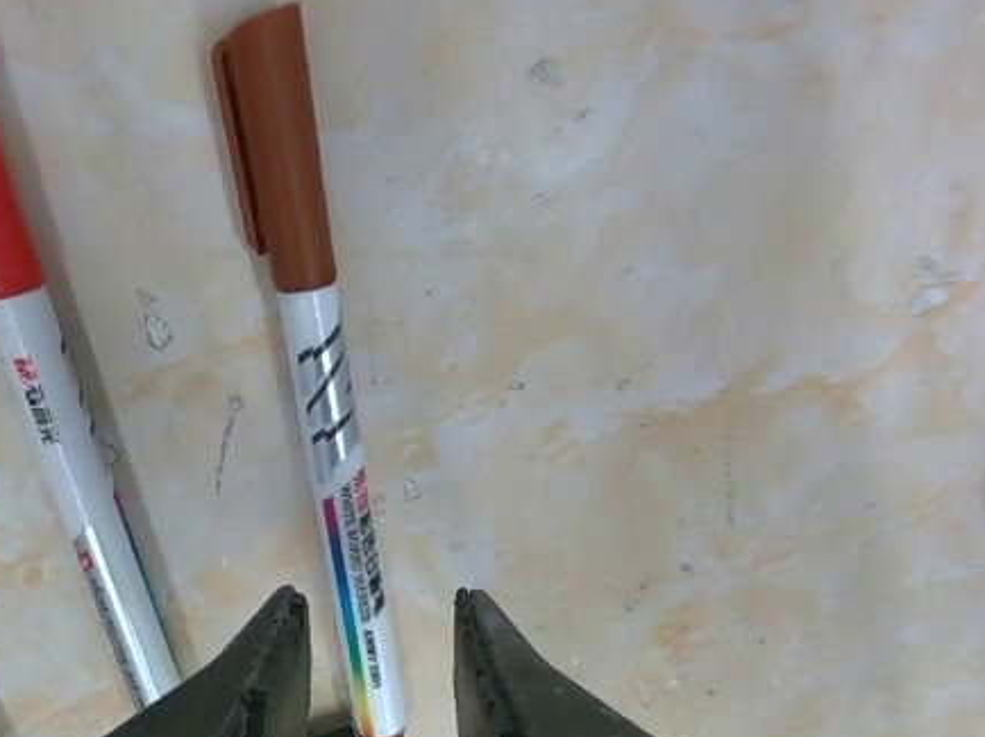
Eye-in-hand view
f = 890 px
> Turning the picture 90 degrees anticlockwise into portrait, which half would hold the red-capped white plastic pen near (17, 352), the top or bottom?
bottom
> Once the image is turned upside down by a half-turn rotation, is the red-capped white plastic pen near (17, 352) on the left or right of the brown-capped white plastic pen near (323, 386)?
right
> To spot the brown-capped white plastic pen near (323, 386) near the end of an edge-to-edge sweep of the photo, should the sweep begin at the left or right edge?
right
